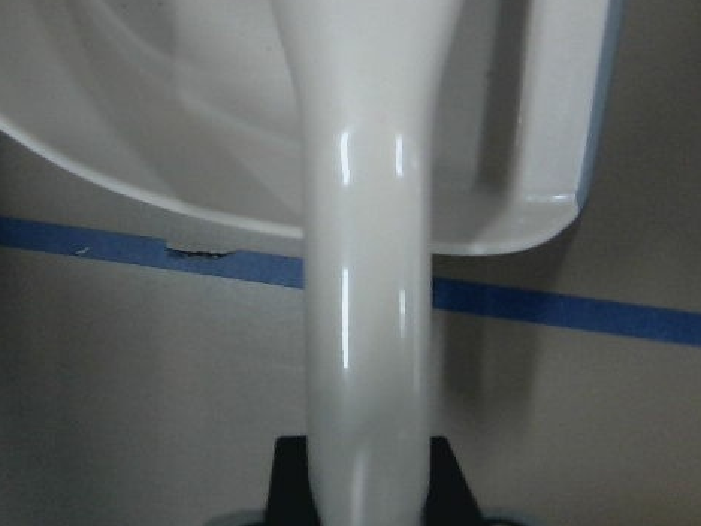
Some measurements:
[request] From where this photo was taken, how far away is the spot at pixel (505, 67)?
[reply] approx. 172 mm
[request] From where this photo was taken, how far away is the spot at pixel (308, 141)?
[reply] approx. 117 mm
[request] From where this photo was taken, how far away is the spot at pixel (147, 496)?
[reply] approx. 240 mm
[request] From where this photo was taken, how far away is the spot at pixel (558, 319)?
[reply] approx. 198 mm
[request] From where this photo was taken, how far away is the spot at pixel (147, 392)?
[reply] approx. 224 mm
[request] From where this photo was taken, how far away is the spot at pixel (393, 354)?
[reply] approx. 120 mm
